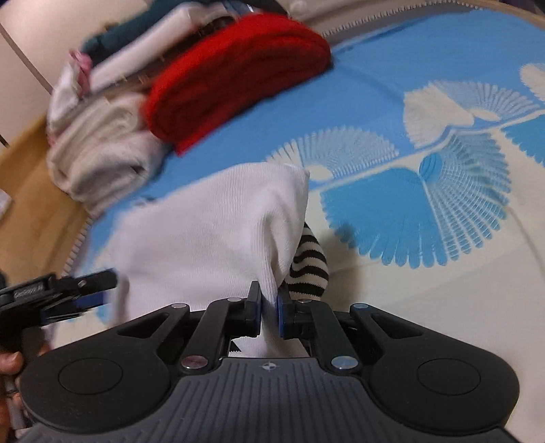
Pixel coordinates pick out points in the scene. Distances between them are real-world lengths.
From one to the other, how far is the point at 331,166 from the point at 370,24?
877mm

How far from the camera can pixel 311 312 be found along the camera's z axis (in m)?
0.089

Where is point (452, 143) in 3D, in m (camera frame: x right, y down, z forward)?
(0.235, -0.109, 0.254)

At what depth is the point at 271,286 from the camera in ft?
0.405

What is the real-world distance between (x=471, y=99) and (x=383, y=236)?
0.293 metres

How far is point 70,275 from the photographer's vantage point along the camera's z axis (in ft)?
2.556

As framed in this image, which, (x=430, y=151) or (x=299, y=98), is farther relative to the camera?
(x=299, y=98)

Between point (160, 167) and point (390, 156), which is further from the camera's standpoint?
point (160, 167)

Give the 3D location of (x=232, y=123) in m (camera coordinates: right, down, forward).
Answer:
(-0.111, -0.307, 0.695)

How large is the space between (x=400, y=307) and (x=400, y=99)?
0.355 m

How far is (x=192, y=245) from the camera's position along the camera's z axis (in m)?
0.162

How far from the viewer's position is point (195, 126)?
2.344ft

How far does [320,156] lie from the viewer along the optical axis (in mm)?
387

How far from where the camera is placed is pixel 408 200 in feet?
0.832

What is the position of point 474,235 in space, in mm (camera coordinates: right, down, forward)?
(194, 6, 186)

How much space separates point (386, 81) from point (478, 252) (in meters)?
0.400

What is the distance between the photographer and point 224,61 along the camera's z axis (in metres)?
0.547

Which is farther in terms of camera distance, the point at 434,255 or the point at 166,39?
the point at 166,39

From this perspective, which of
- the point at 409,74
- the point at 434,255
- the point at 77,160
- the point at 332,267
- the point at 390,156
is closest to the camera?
the point at 434,255

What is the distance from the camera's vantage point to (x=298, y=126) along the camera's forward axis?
1.589ft

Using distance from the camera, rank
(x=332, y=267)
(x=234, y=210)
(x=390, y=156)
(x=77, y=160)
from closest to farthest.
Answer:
(x=234, y=210), (x=332, y=267), (x=390, y=156), (x=77, y=160)

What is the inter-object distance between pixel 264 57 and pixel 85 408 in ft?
2.310

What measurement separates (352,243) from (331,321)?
19.9 centimetres
